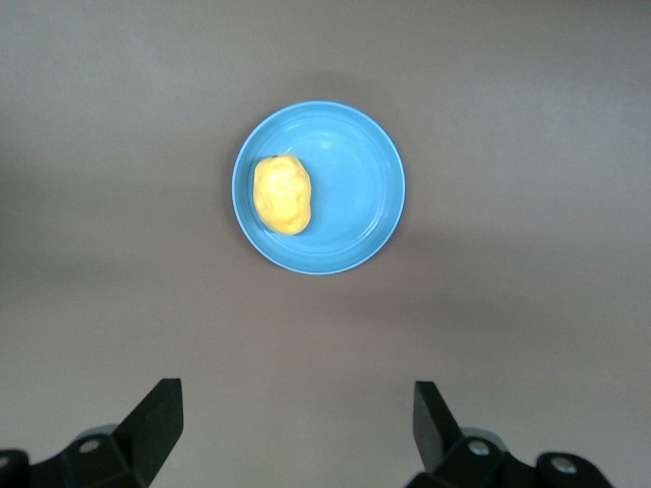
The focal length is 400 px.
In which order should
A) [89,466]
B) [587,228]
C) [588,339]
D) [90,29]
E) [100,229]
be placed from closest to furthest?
[89,466] → [90,29] → [100,229] → [587,228] → [588,339]

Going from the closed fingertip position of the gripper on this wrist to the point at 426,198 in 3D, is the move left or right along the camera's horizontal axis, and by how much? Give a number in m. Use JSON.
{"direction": "right", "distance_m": 0.133}

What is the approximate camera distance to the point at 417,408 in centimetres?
14.0

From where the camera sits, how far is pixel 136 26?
1.380ft

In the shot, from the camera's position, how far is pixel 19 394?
20.44 inches

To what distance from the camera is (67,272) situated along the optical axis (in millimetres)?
483

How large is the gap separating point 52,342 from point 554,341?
0.680 m

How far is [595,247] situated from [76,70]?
0.669 metres

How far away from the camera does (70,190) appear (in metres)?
0.458

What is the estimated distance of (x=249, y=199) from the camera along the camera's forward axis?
45.9 centimetres

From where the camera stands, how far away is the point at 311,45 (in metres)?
0.437

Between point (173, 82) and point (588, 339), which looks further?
point (588, 339)

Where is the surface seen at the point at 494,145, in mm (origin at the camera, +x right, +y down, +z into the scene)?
(204, -122, 479)

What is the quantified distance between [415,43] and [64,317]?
543 mm

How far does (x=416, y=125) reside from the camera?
0.467m

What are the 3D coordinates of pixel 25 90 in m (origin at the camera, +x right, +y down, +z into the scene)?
(-0.332, -0.170, 0.429)

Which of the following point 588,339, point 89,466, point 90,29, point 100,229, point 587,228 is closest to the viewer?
point 89,466

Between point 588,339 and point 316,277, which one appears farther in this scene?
point 588,339

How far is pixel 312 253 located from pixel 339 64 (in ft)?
0.726

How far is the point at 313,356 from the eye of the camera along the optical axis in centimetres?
53.4

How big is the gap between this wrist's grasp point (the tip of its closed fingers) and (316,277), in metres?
0.343

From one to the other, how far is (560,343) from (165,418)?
1.898 feet

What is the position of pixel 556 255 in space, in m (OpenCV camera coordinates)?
(0.305, 0.013, 0.521)

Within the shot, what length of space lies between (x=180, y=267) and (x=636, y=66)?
60.3 centimetres

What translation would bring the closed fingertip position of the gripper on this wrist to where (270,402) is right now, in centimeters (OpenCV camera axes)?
(-7.0, 15.9, 38.5)

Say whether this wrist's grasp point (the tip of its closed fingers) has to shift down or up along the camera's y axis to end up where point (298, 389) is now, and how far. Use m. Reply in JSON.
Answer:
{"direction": "down", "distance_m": 0.141}

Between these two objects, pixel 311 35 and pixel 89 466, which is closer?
pixel 89 466
